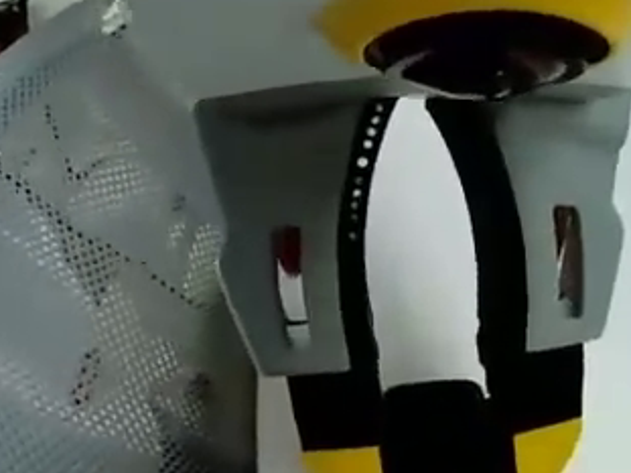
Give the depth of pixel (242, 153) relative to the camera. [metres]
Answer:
0.081 m
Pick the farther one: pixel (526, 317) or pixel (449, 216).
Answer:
pixel (449, 216)
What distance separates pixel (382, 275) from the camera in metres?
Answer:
0.196 m
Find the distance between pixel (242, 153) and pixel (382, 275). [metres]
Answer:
0.128 m
